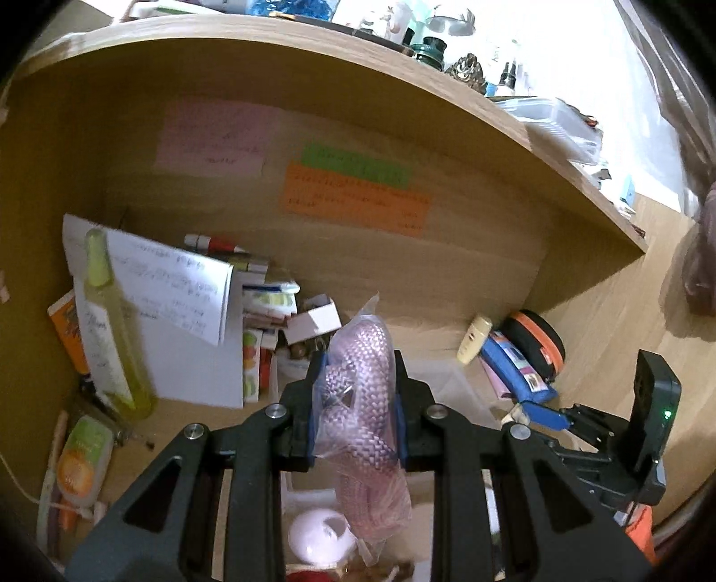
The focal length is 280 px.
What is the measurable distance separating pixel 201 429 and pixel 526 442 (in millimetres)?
99

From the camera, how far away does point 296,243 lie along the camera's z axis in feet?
1.128

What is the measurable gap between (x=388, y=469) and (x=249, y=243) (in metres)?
0.306

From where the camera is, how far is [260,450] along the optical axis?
6.2 cm

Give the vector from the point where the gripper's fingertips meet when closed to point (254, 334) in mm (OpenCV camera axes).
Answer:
(-104, 10, 133)

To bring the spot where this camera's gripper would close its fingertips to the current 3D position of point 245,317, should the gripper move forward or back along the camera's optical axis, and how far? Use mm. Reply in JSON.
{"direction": "forward", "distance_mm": 111}

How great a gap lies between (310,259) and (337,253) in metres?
0.037

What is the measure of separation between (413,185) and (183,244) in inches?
12.21

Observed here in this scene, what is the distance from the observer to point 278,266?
34.9 centimetres

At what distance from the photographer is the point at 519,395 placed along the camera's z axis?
38.9 cm

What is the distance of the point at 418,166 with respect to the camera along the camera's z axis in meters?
0.340

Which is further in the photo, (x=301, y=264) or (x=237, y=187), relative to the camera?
(x=301, y=264)

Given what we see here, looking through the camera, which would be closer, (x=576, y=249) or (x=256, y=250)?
(x=256, y=250)

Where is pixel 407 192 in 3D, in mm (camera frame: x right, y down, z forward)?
(67, -133, 355)

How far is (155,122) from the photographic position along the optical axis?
20.7 centimetres

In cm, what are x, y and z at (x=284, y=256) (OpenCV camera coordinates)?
(-9.4, -4.3, 34.5)

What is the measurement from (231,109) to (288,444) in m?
0.323

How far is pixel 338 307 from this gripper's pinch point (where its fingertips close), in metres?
0.283

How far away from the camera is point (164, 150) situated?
22.8 cm

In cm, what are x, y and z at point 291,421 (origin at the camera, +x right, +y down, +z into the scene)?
(-2.1, 4.1, 7.6)

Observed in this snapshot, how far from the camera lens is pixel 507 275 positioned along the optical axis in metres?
0.501

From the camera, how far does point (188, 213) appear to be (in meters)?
0.276

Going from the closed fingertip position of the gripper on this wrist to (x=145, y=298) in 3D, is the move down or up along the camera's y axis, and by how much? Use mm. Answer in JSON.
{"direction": "up", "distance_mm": 28}

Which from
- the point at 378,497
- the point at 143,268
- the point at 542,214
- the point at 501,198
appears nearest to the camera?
the point at 378,497

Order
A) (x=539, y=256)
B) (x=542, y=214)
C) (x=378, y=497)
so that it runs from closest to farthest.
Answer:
(x=378, y=497), (x=542, y=214), (x=539, y=256)

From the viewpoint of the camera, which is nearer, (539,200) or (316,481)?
(316,481)

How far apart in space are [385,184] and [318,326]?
0.200 metres
